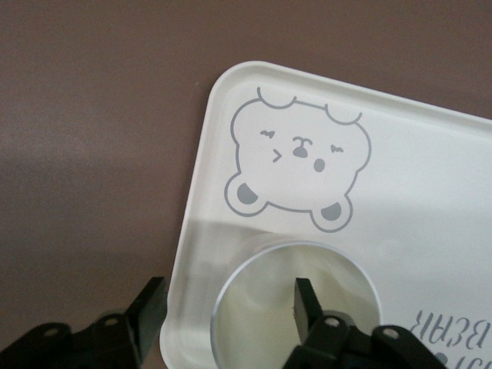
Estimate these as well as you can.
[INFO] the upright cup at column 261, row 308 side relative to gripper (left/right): right
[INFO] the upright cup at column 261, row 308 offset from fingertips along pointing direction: 1.5in
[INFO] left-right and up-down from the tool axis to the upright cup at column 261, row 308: right by 0.8in; down by 1.0in
